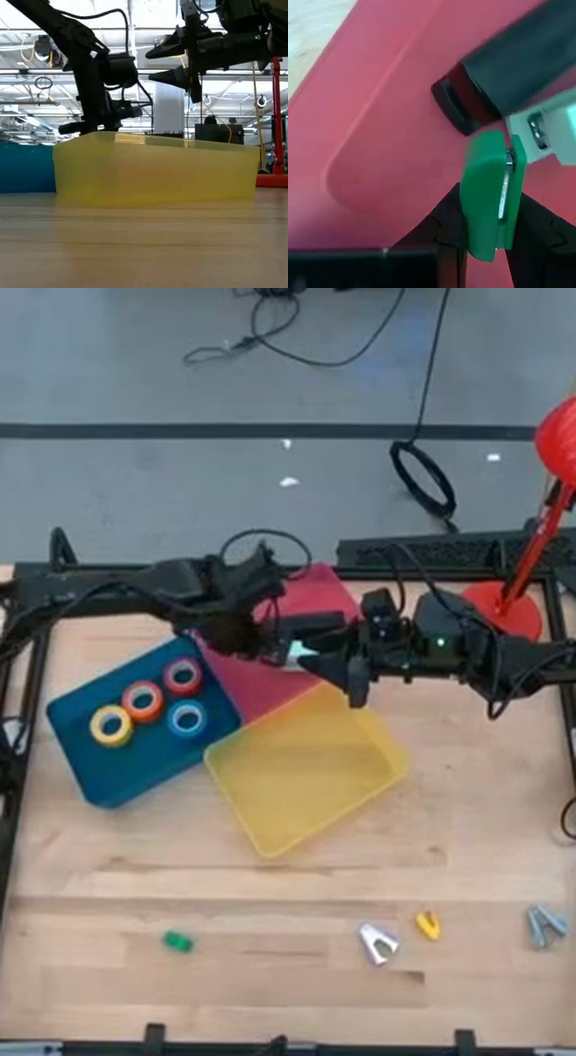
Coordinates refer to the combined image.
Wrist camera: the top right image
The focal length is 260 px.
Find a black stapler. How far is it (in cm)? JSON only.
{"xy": [536, 65], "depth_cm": 10.7}
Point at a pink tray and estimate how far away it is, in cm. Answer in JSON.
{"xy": [367, 152], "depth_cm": 15.3}
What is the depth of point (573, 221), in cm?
17.6
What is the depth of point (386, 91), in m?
0.152
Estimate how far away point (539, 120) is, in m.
0.152
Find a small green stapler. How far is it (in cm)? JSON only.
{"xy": [486, 188], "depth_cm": 7.3}
